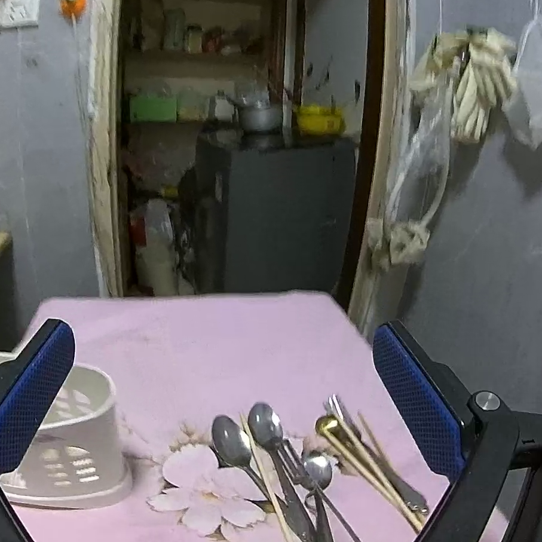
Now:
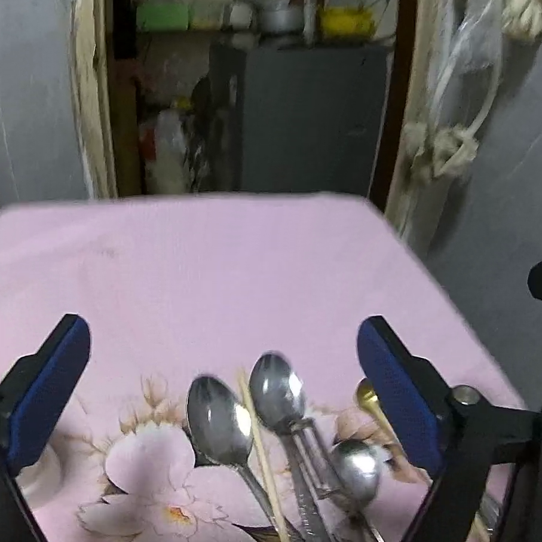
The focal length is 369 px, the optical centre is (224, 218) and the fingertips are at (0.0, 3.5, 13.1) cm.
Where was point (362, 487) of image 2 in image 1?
[320, 477]
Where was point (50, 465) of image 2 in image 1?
[127, 474]
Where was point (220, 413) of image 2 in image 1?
[233, 436]
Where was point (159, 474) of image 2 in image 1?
[197, 474]
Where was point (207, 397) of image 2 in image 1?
[224, 427]
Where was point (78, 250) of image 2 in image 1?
[120, 335]
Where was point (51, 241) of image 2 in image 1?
[98, 329]
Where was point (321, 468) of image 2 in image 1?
[295, 467]
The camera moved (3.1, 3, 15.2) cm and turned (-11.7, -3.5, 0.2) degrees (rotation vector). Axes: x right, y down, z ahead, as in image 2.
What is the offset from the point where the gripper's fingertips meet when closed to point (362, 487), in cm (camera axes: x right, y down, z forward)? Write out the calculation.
Same point in image 1: (320, 477)
Lens distortion: too large to triangulate
Depth: about 15.5 cm
Right of the camera: about 7.7 cm
Down from the camera: about 15.1 cm
Offset = (right, down, depth) - fingertips = (7.7, 15.1, 15.5) - (0.0, 3.5, 13.1) = (7.7, 11.6, 2.4) cm
Between the fingers? no
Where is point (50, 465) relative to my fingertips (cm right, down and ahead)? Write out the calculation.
Same point in image 1: (127, 474)
Lens distortion: too large to triangulate
Depth: about 15.4 cm
Right of the camera: about -9.7 cm
Down from the camera: about 13.7 cm
Offset = (right, down, depth) - fingertips = (-9.7, 13.7, 15.4) - (0.0, 3.5, 13.1) = (-9.7, 10.2, 2.3) cm
Between the fingers? no
